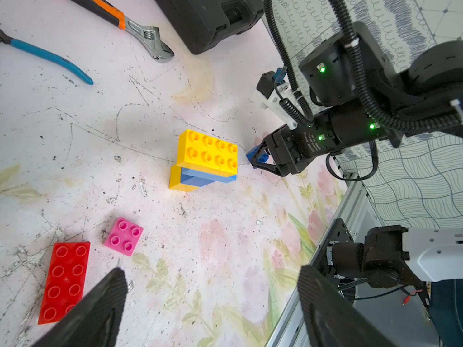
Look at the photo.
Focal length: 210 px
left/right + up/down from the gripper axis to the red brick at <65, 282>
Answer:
14.0cm to the left and 9.9cm down
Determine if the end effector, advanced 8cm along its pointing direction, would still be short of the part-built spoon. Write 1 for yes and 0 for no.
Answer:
1
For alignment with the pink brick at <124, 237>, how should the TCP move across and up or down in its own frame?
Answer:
10.0cm to the left and 9.2cm down
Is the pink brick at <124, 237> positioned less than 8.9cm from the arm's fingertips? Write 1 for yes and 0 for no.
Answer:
0
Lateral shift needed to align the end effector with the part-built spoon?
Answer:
0.5cm to the left
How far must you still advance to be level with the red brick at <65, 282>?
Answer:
approx. 6.7cm
